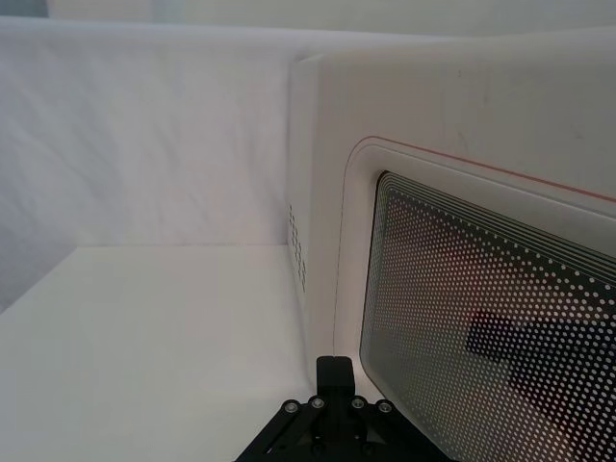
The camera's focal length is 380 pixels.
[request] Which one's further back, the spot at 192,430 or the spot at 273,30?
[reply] The spot at 273,30.
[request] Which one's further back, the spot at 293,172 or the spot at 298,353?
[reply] The spot at 293,172.
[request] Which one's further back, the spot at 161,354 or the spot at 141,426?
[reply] The spot at 161,354.
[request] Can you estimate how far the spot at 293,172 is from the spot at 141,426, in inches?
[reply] 13.0 inches.
